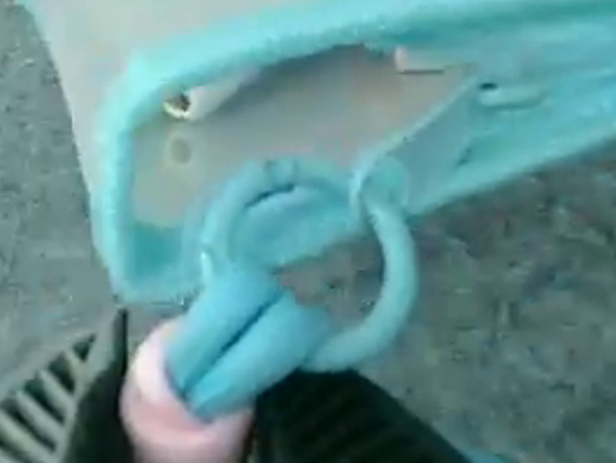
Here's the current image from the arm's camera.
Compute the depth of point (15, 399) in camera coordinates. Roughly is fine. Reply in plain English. About 109 mm from the camera.
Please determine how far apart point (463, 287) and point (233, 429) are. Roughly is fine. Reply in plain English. approx 136 mm
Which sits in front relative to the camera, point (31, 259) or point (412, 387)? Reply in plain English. Point (412, 387) is in front.
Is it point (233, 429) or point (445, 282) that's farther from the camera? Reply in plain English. That's point (445, 282).
